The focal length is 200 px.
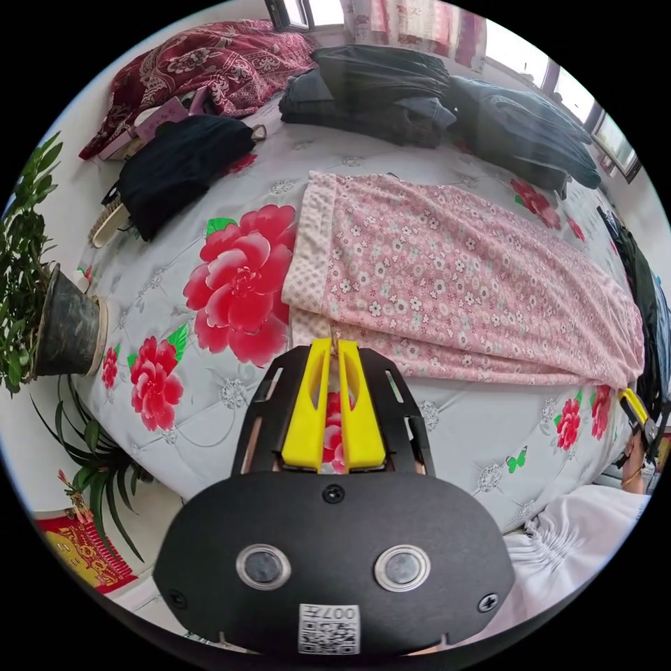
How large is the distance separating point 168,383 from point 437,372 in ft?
0.940

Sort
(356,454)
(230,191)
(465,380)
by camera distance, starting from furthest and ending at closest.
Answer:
(230,191)
(465,380)
(356,454)

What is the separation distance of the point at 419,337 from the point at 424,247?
0.318 feet

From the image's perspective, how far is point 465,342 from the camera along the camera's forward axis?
15.9 centimetres

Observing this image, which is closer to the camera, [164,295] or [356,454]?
[356,454]

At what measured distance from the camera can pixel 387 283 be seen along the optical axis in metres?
0.178

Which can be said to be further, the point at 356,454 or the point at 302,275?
the point at 302,275

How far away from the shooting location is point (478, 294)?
0.173m

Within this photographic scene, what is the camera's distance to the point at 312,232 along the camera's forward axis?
0.185m

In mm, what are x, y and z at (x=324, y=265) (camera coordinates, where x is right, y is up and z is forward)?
(-13, 72, 178)

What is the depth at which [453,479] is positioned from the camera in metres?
0.140

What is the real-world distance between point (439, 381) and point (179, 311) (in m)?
0.292

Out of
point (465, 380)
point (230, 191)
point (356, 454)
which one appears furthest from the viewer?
point (230, 191)

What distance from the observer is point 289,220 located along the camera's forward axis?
7.70 inches

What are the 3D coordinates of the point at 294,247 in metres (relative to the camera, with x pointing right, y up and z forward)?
(-0.044, 0.095, 0.184)

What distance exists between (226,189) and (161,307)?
0.655 ft

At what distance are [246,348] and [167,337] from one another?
12.3 cm

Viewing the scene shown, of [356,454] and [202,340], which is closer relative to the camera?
[356,454]

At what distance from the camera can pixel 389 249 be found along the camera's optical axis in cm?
18.2

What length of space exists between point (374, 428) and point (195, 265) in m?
0.264

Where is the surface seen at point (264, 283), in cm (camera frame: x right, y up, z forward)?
(-7.4, 5.8, 18.5)

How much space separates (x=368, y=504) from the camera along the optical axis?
4.3 centimetres

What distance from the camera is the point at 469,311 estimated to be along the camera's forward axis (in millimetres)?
171
